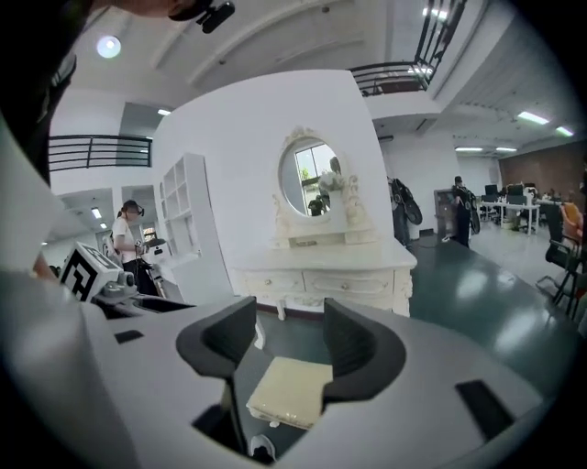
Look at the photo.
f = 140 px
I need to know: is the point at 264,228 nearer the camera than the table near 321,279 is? nope
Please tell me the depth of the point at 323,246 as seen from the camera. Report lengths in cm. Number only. 85.8
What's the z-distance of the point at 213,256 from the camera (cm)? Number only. 139.8
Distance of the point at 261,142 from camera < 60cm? nope
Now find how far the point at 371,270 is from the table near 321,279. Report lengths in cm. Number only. 22.7
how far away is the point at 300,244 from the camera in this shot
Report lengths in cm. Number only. 98.9
